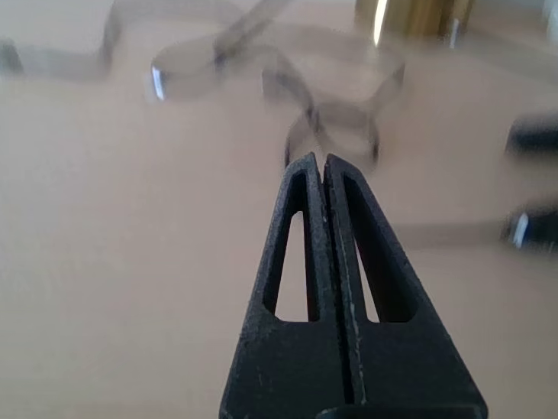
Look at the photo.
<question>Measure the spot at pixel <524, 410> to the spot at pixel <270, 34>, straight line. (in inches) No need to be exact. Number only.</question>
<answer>15</answer>
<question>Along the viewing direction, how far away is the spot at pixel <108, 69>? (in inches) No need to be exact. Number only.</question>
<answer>17</answer>
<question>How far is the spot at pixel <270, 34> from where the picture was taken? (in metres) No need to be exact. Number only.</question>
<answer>0.49</answer>
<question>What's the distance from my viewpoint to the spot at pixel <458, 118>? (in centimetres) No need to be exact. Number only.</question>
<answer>42</answer>
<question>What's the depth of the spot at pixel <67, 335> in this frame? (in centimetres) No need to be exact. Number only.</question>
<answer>27</answer>
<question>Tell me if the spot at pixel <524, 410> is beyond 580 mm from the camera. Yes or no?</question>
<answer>No.</answer>
